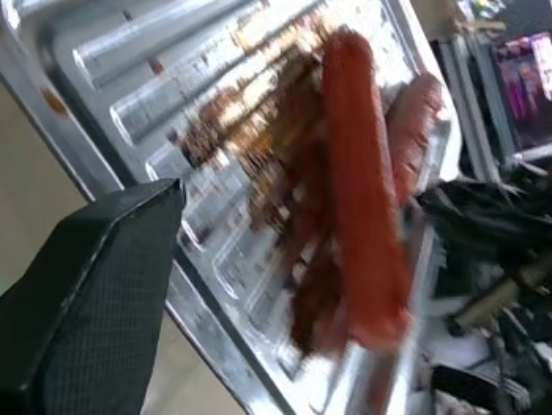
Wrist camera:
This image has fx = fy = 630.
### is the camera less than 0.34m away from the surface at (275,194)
yes

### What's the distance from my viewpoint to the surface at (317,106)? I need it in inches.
I'd estimate 10.3in.

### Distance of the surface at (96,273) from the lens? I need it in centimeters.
About 7.2cm.

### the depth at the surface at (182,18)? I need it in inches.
7.9in, roughly.

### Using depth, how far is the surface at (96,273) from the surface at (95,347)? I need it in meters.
roughly 0.008m

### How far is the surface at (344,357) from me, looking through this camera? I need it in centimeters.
About 23.5cm from the camera.

